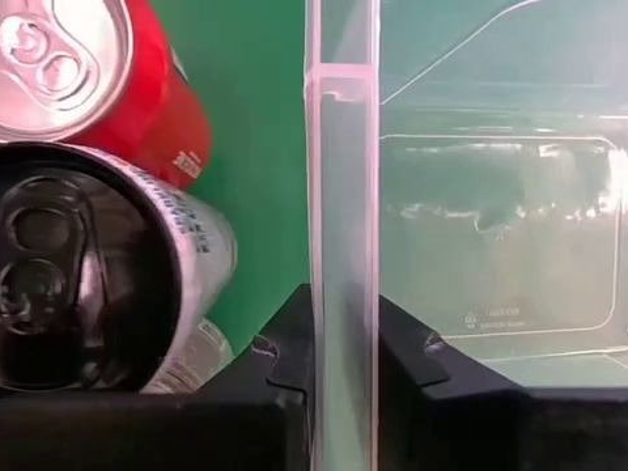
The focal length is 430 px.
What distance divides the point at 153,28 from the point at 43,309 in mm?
90

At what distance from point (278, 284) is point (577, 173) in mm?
193

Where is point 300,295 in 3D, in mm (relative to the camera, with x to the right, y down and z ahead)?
(-3, 13, 96)

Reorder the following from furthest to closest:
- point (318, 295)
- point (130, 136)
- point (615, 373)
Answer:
point (615, 373) > point (130, 136) > point (318, 295)

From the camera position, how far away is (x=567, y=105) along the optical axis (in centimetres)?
26.0

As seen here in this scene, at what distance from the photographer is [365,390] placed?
0.084m

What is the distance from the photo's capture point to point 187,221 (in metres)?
0.093

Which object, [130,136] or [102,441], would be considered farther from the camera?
[130,136]

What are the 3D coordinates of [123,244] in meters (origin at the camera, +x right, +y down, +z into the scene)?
(-0.037, 0.002, 0.081)

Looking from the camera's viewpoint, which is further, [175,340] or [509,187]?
[509,187]

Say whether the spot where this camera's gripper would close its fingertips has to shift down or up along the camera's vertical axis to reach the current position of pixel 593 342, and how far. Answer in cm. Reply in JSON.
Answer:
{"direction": "down", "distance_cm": 4.6}

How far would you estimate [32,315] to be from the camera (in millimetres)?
78

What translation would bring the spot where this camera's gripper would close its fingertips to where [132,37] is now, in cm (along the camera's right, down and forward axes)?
(-5.7, -7.3, 0.4)

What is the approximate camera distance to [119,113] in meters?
0.116

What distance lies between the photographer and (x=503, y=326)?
0.835 feet

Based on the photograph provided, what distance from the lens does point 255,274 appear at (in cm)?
23.4

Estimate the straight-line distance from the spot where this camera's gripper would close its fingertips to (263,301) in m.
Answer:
0.131

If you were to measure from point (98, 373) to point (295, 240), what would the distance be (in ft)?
0.527

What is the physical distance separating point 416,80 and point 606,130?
0.122 metres

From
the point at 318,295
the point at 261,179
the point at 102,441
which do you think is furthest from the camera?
the point at 261,179

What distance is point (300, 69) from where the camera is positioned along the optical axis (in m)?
0.235

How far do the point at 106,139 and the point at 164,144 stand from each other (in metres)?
0.030

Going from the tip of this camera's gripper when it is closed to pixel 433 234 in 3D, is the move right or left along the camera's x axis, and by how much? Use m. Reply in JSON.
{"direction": "right", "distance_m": 0.062}

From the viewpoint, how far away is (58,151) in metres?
0.078

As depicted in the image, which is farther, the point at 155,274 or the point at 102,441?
the point at 155,274

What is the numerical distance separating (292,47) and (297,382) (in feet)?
0.702

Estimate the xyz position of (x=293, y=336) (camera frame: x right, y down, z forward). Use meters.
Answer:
(-0.004, 0.018, 0.075)
